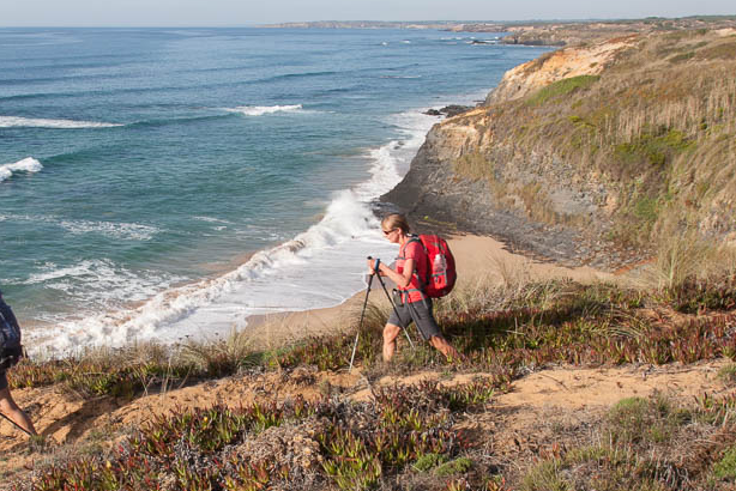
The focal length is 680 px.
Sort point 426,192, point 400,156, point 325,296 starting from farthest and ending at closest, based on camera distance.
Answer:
point 400,156, point 426,192, point 325,296

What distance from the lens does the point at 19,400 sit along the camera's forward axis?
687 cm

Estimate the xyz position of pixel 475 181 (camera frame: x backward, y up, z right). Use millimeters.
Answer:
(-20751, 1905, 3070)

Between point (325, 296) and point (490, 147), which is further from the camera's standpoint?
point (490, 147)

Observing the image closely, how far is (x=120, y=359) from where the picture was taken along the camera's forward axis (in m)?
7.67

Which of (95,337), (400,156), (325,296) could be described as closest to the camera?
(95,337)

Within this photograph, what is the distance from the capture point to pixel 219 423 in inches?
214

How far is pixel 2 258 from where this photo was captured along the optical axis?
1654 cm

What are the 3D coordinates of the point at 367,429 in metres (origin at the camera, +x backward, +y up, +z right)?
(-5.08, -1.35, -0.02)

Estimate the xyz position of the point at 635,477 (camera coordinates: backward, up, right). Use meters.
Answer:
(-4.09, -1.30, 1.47)

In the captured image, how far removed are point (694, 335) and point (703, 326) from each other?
0.53 meters

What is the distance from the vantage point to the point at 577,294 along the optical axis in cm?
947

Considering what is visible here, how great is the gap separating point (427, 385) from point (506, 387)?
77 cm

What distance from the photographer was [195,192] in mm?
23787

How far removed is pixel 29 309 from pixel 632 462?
42.4ft

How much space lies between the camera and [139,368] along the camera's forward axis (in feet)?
23.9

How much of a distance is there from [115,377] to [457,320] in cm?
391

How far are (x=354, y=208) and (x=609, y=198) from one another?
7.71m

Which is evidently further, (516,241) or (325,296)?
(516,241)

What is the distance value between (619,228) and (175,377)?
39.3ft

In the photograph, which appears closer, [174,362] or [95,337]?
[174,362]

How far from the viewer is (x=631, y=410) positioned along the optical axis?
16.5ft

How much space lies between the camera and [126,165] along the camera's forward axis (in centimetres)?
2731
